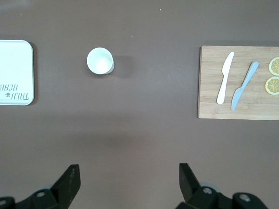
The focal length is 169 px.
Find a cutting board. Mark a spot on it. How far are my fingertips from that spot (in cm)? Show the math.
Where the fingertips would meet: pixel (129, 166), depth ≈ 16.4 cm
Cutting board: pixel (237, 82), depth ≈ 54.8 cm
Forward = object depth - fingertip depth = 54.8 - 16.4 = 38.4 cm
Right of the fingertips ≈ 32.9 cm
Down from the fingertips ≈ -13.3 cm
Total distance = √(forward² + right² + down²) = √(38.4² + 32.9² + (-13.3)²) = 52.3 cm
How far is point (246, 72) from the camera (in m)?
0.545
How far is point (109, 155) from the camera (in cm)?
58.9
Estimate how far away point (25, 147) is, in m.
0.596
